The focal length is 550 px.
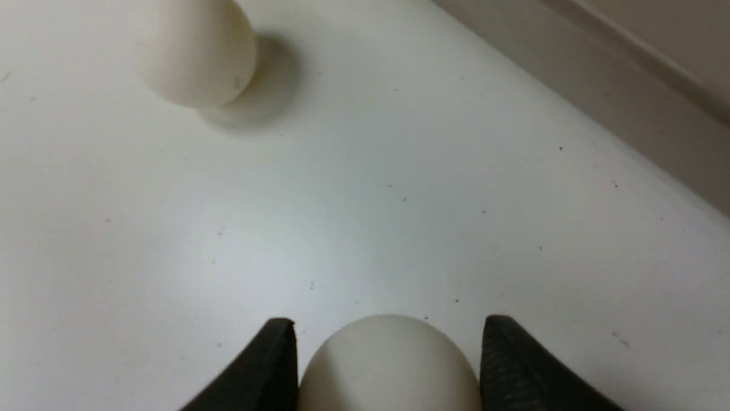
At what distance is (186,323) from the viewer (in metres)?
0.18

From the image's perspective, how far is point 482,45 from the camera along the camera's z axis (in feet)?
0.61

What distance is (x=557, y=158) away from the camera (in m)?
0.17

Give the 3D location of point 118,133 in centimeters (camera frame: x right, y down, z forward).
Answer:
(-9.1, -2.6, 20.5)

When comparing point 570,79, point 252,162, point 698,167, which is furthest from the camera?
point 252,162

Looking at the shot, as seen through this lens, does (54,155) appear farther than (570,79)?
Yes

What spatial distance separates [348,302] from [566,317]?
0.211 ft

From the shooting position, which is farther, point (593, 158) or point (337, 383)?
point (593, 158)

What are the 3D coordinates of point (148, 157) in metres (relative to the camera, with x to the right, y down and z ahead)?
(-0.078, -0.017, 0.200)

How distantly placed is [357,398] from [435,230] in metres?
0.08

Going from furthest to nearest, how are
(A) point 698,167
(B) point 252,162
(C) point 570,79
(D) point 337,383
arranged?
1. (B) point 252,162
2. (C) point 570,79
3. (A) point 698,167
4. (D) point 337,383

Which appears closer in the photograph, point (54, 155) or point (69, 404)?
point (69, 404)

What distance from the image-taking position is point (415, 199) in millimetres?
176

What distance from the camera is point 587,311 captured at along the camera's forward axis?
156 mm

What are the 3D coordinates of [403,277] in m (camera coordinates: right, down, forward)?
(0.012, 0.022, 0.169)

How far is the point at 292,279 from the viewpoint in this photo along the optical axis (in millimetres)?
176

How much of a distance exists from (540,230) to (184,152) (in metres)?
0.12

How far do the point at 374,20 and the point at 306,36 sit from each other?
25 mm

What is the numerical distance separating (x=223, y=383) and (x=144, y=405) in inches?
4.06

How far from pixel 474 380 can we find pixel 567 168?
8.5 cm

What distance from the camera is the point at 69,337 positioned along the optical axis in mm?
185

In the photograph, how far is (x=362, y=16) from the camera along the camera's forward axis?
19.9 centimetres

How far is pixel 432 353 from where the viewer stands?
0.11 m
